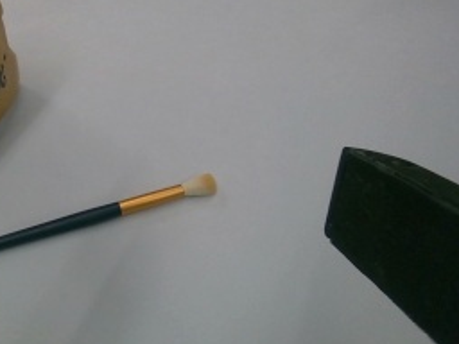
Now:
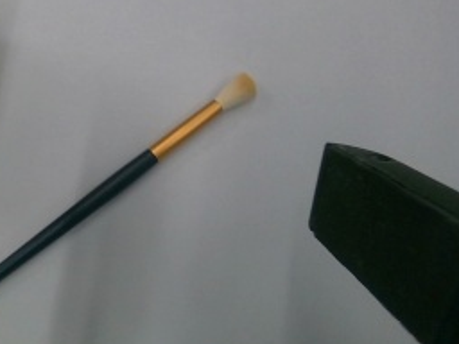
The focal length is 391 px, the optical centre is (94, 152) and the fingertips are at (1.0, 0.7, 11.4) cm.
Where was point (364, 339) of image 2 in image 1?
out of view
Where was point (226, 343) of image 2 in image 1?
out of view
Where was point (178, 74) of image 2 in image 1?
[161, 160]
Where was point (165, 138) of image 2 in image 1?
[133, 198]
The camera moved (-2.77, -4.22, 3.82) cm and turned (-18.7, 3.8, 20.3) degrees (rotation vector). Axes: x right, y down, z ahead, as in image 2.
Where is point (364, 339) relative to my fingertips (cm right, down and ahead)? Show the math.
In image 1: out of view, so can't triangulate
Depth by eye: about 14.5 cm
Right of the camera = (x - centre x) * depth / focal length = (364 - 94) * 14.5 / 391 = 10.0 cm
Down from the camera = (y - centre y) * depth / focal length = (339 - 152) * 14.5 / 391 = 6.9 cm
From the fingertips = (right, down, depth) - fingertips = (10.0, 6.9, 14.5) - (1.0, 0.7, 11.4) = (9.0, 6.2, 3.1) cm
If I closed now, would that point be between the fingertips? no
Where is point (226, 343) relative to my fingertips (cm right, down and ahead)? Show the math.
In image 1: out of view, so can't triangulate
Depth by eye: about 15.1 cm
Right of the camera = (x - centre x) * depth / focal length = (226 - 94) * 15.1 / 391 = 5.1 cm
Down from the camera = (y - centre y) * depth / focal length = (343 - 152) * 15.1 / 391 = 7.4 cm
From the fingertips = (right, down, depth) - fingertips = (5.1, 7.4, 15.1) - (1.0, 0.7, 11.4) = (4.1, 6.7, 3.7) cm
If I closed now, would that point be between the fingertips? no
